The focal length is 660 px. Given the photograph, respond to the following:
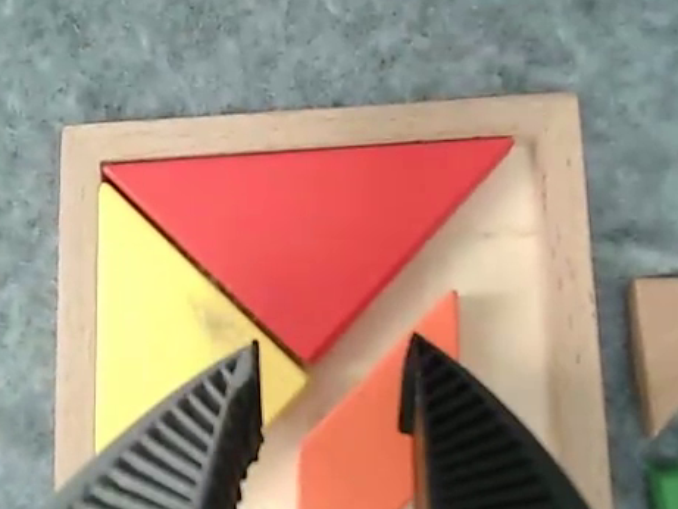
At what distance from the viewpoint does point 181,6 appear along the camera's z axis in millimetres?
177

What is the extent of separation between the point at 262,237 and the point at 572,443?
3.24 inches

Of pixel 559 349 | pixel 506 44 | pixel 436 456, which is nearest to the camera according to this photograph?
pixel 436 456

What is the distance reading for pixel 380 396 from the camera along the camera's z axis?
0.15m

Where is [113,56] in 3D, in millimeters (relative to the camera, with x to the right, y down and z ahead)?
(-59, -51, 176)

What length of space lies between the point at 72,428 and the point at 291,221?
69 millimetres

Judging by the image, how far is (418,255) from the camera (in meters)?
0.16

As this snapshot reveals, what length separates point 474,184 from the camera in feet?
0.51

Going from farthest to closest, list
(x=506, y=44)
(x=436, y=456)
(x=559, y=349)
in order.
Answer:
1. (x=506, y=44)
2. (x=559, y=349)
3. (x=436, y=456)

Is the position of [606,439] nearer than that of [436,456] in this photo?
No

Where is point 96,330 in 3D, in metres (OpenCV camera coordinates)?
(-0.056, 0.018, 0.153)

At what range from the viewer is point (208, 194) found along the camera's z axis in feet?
0.51

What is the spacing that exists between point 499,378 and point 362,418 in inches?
1.28

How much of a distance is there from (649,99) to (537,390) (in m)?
0.08

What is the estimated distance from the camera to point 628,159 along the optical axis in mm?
161

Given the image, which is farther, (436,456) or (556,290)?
(556,290)

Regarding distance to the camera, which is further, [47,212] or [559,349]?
[47,212]

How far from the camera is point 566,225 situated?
151 millimetres

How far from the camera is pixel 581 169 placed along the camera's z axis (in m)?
0.15

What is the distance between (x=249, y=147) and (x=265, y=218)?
0.059 ft

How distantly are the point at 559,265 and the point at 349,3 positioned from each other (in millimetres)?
85

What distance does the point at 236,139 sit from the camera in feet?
0.52

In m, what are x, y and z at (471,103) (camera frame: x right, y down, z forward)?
(0.031, -0.036, 0.160)
